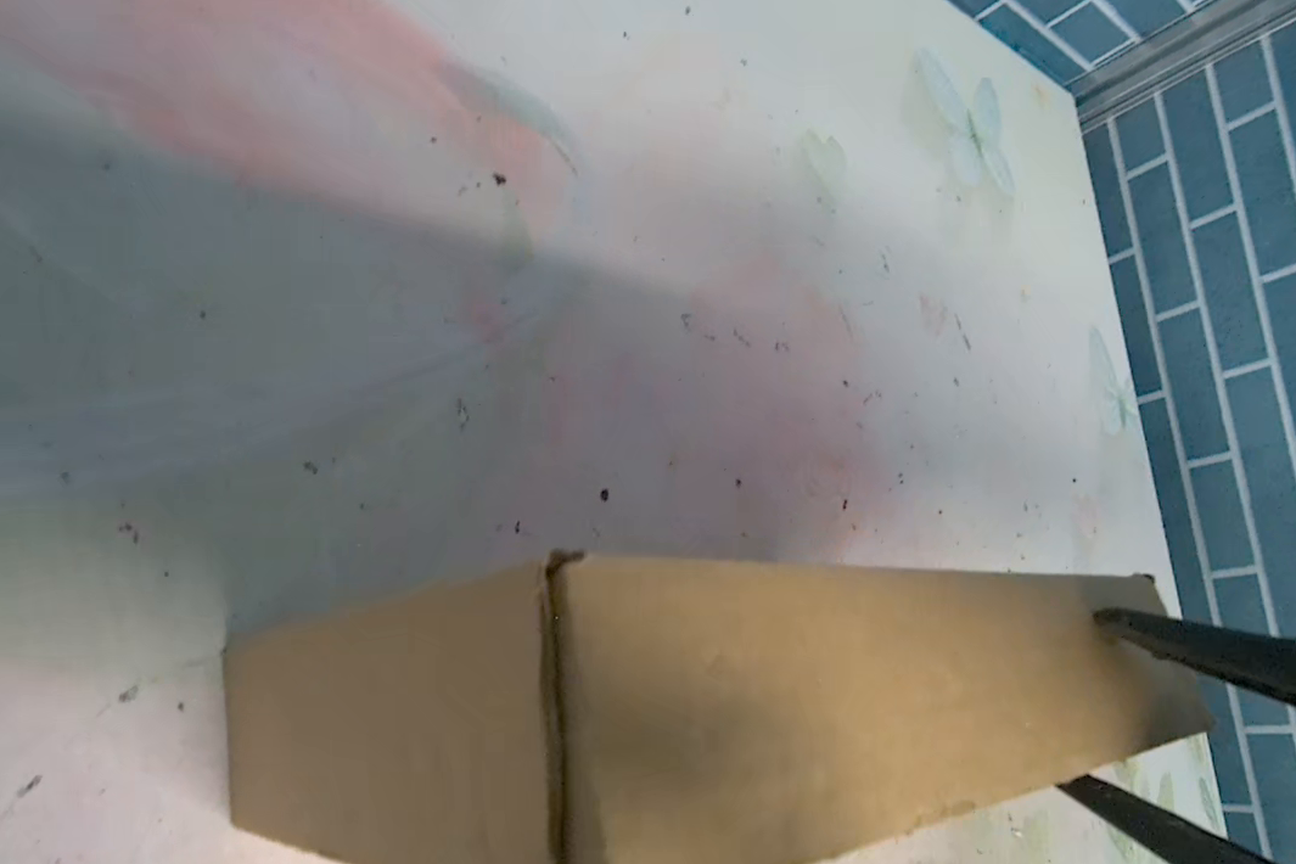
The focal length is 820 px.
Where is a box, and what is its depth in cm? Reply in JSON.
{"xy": [583, 741], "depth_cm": 9.4}
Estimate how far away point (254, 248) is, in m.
0.22
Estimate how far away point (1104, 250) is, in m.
0.70
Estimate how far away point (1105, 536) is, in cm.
58.7
